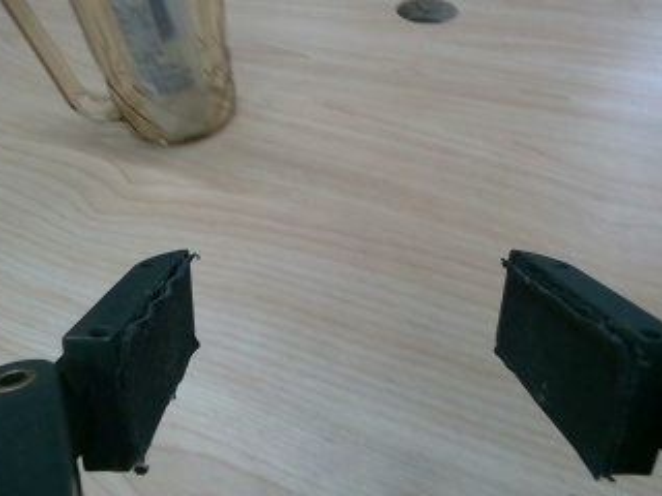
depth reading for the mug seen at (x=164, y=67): 231 mm
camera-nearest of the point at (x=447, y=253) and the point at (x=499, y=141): the point at (x=447, y=253)
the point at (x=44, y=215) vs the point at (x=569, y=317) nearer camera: the point at (x=569, y=317)
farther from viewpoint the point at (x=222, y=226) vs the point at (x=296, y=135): the point at (x=296, y=135)
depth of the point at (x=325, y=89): 297 mm
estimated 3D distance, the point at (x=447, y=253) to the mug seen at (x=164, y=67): 173 mm
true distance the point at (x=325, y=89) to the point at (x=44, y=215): 184 mm
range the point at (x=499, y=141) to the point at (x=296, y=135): 116 mm
